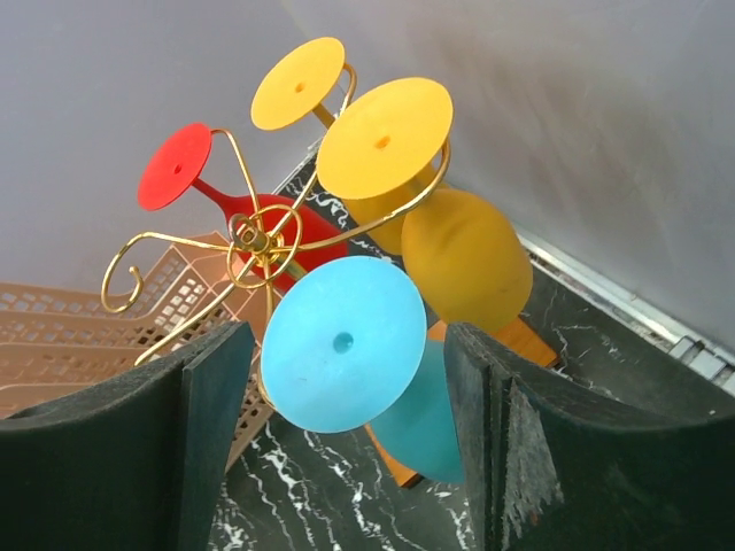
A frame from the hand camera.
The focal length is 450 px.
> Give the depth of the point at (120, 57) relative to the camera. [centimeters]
61.2 cm
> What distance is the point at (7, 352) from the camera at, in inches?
20.2 in
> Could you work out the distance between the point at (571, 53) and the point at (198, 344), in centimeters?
26.3 cm
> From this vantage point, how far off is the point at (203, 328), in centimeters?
67.0 cm
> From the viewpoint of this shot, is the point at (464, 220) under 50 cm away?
yes
